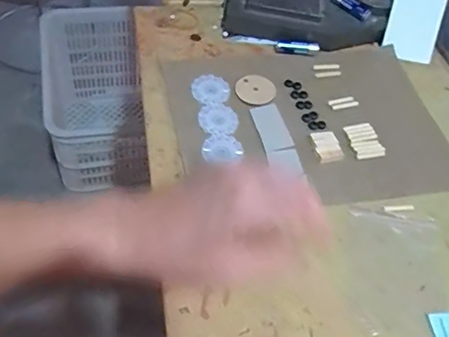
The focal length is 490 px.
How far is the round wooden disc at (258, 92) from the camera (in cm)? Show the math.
Edges: (234, 90), (276, 90)
Real size: about 4.4 cm
Size in the image = 276 - 234 = 42 px
Depth = focal length * real size / size in the image = 490 * 4.4 / 42 = 51.3 cm
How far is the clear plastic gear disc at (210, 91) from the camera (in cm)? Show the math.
Edges: (190, 90), (230, 90)
Real size: about 4.2 cm
Size in the image = 230 - 190 = 40 px
Depth = focal length * real size / size in the image = 490 * 4.2 / 40 = 51.5 cm
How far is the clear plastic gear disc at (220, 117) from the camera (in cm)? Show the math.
Edges: (197, 119), (238, 119)
Real size: about 4.1 cm
Size in the image = 238 - 197 = 41 px
Depth = focal length * real size / size in the image = 490 * 4.1 / 41 = 49.0 cm
